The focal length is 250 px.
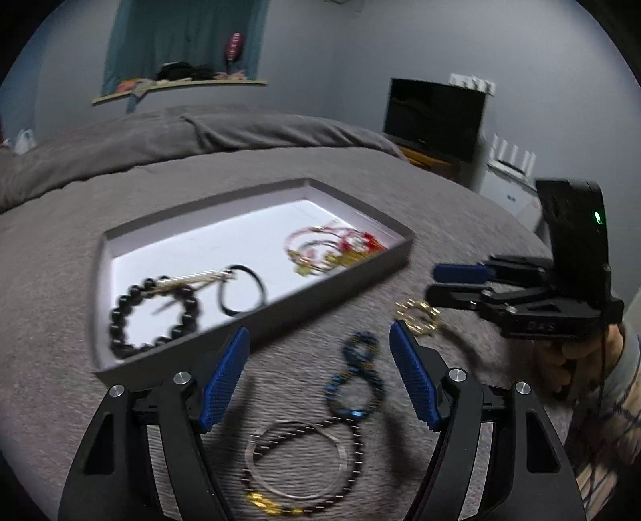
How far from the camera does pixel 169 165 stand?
1.656ft

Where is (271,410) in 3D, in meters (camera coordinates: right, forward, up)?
(-0.028, 0.120, -0.082)

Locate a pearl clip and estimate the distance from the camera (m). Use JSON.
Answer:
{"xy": [192, 278], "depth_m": 0.190}

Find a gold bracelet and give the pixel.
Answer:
(417,316)

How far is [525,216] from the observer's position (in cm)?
89.0

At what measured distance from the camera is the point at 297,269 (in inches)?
8.96

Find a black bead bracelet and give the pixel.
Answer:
(118, 320)

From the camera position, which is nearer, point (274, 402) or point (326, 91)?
point (274, 402)

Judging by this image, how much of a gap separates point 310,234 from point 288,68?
7.924 feet

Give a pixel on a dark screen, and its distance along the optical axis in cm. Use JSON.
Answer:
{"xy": [433, 116], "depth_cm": 120.2}

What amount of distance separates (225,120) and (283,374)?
29.02 inches

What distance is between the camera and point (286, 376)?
140 millimetres

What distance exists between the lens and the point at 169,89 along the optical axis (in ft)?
4.556

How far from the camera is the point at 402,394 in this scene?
134mm

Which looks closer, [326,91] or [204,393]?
[204,393]

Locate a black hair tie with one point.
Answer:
[261,288]

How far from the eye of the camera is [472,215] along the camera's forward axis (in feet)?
1.345

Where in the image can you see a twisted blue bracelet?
[357, 376]

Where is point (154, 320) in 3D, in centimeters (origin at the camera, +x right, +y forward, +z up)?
(-13.1, 15.9, -4.4)

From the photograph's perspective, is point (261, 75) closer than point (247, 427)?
No

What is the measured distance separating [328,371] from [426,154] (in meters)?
1.580

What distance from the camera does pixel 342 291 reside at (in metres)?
0.191

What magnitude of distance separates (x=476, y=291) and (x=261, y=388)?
0.159 metres
